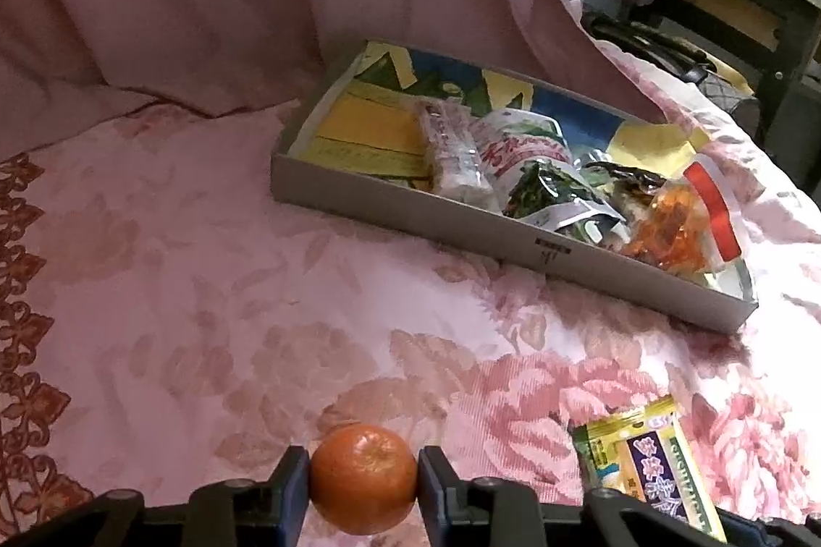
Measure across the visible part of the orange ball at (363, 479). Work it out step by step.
Actual size ≈ 3.0 cm
Edge pixels: (363, 424), (363, 534)
Apparent size = 534 − 424 = 110 px
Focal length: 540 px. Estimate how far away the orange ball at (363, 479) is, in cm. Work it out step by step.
Distance = focal length × actual size / apparent size = 540 × 3.0 / 110 = 14.7 cm
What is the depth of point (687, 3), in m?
0.71
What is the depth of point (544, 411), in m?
0.27
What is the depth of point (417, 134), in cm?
42.3
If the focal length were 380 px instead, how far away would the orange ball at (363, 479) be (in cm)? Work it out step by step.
Distance = focal length × actual size / apparent size = 380 × 3.0 / 110 = 10.4 cm
